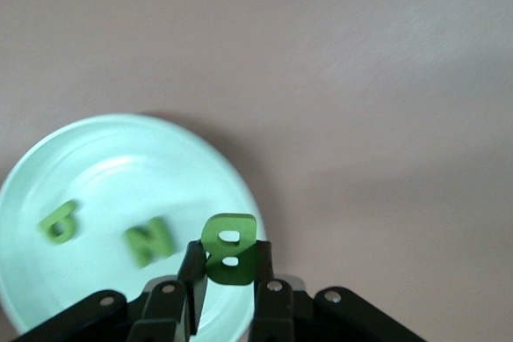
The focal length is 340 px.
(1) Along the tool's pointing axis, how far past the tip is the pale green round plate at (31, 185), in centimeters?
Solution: Around 8.9 cm.
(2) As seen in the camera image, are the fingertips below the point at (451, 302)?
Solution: No.
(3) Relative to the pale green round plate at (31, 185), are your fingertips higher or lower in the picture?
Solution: Lower.
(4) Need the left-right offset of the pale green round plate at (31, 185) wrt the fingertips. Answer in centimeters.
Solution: 15.2 cm to the left.
